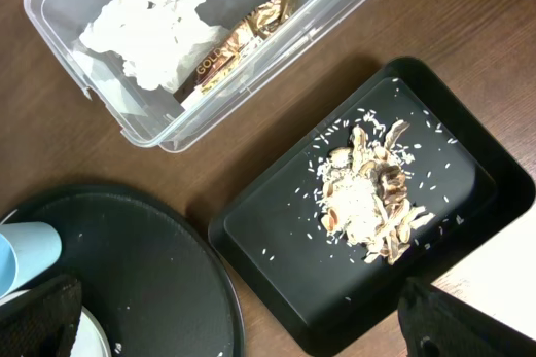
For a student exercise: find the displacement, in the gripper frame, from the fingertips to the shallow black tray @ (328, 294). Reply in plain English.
To get to the shallow black tray @ (328, 294): 9.9 cm right, 20.7 cm down and 20.7 cm forward.
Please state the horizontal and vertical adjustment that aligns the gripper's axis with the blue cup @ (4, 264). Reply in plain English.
To line the gripper up with the blue cup @ (4, 264) in its own frame, it should move 26.3 cm left and 17.9 cm down.
